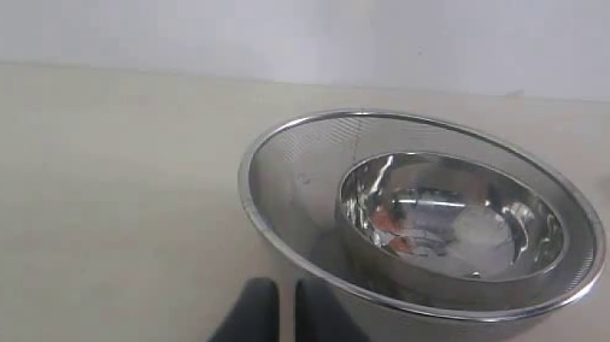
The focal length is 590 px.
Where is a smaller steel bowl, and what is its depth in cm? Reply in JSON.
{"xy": [444, 228], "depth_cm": 31.8}
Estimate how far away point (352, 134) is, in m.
0.360
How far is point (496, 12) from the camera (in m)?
0.660
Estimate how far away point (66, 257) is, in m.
0.392
